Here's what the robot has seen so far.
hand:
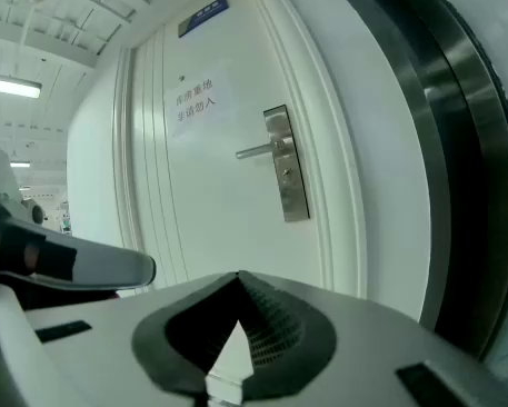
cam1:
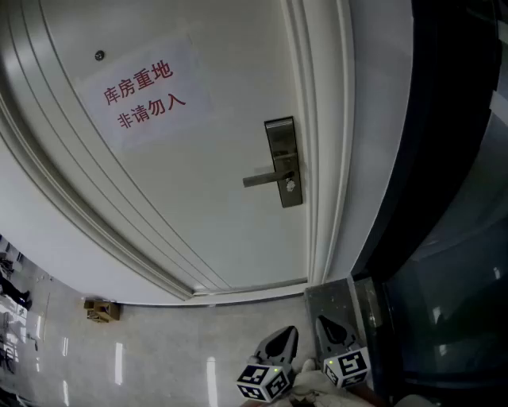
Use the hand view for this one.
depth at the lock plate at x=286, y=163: 45.2 centimeters.
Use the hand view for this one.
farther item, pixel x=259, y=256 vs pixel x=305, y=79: Pixel x=259, y=256.
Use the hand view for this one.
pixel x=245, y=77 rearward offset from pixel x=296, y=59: 10.6 centimeters.
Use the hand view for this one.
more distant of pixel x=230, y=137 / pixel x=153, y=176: Pixel x=153, y=176.
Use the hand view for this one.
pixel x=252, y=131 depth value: 49.1 centimeters.
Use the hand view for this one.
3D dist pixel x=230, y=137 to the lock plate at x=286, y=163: 21.0 centimeters.
